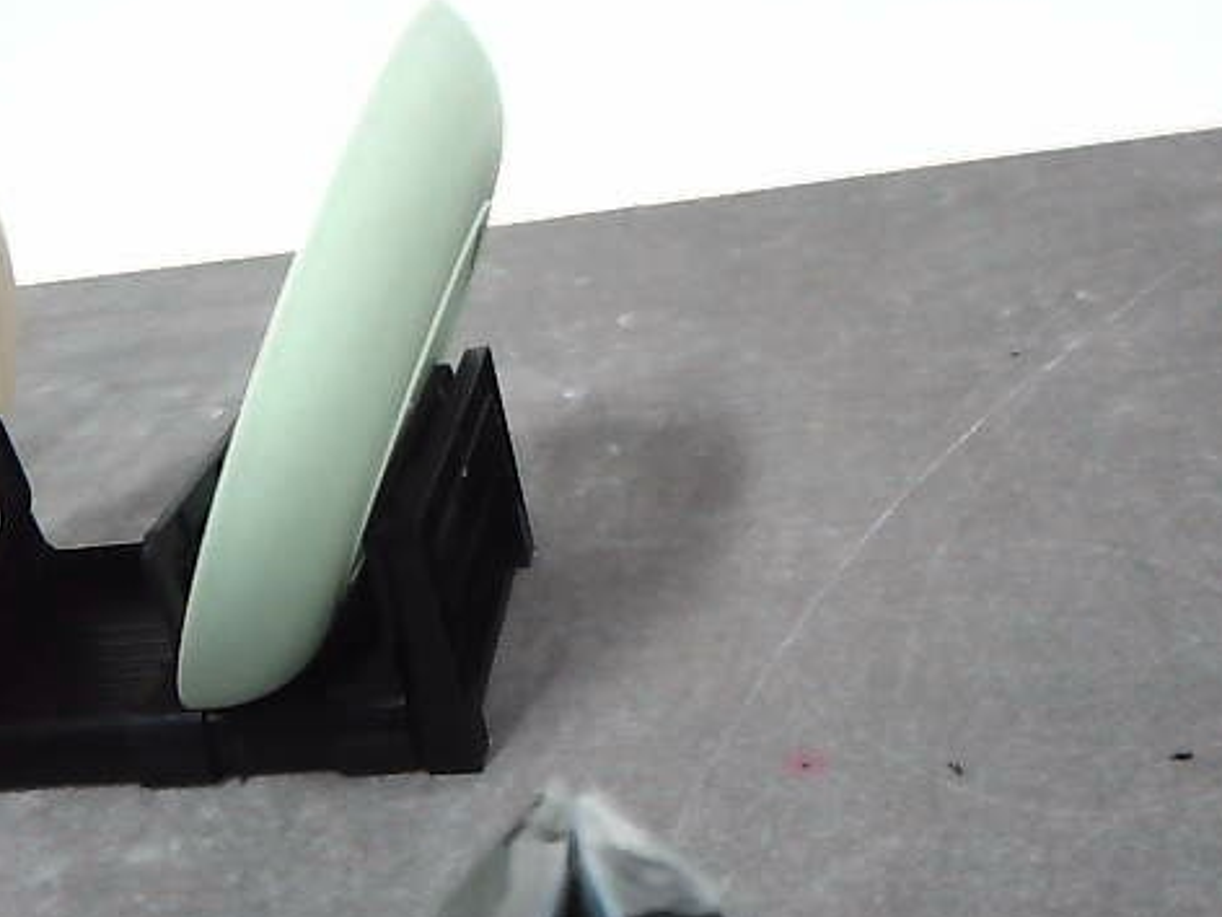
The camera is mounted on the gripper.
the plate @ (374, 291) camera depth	24 cm
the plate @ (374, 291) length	17 cm
